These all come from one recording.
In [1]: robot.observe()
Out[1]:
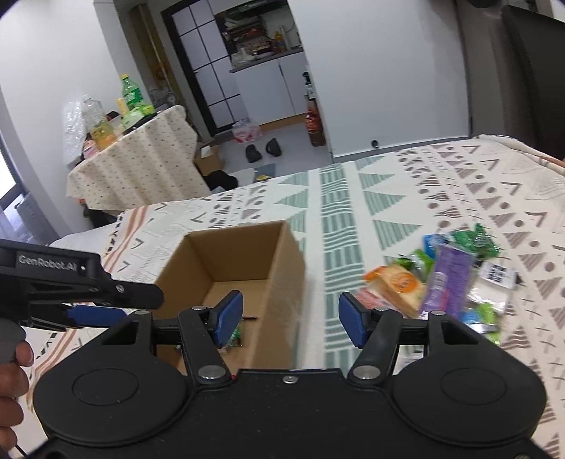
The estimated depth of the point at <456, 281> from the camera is 22.9 centimetres.
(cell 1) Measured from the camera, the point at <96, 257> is 10.9 centimetres away.
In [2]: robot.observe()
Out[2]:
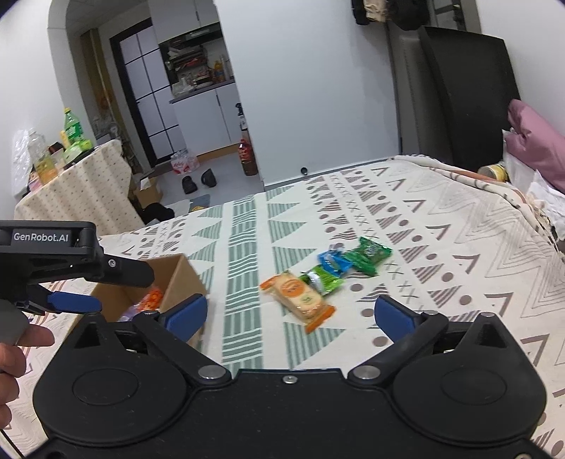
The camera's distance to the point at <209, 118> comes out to 241.0 centimetres.
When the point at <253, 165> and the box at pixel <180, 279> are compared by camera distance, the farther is the point at <253, 165>.
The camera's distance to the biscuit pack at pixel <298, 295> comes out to 32.8 centimetres.
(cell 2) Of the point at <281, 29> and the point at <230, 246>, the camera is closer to the point at <230, 246>.
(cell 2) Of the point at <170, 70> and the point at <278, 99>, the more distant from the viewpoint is the point at <170, 70>.
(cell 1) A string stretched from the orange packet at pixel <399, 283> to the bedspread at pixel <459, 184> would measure 26.0 centimetres.
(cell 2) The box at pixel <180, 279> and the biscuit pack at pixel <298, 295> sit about 15.1 centimetres from each other.
